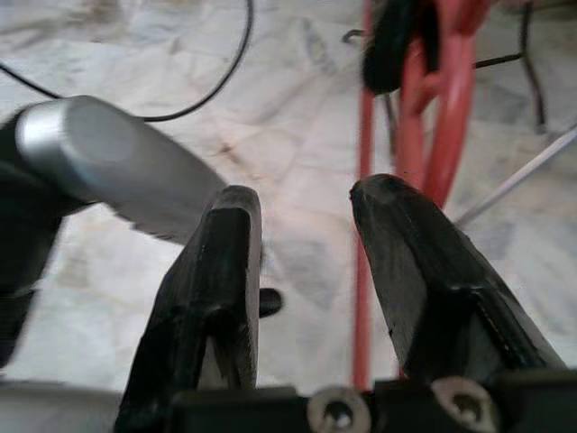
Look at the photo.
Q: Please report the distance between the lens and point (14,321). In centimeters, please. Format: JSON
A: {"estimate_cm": 26.8}
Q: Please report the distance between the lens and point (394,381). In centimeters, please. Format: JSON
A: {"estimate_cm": 6.2}
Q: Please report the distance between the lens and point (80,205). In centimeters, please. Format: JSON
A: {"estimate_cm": 31.9}
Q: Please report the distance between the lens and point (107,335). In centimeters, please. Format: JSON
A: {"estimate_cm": 87.3}
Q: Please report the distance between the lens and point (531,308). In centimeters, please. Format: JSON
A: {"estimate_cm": 84.7}
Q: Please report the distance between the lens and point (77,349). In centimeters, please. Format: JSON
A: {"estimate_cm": 86.2}
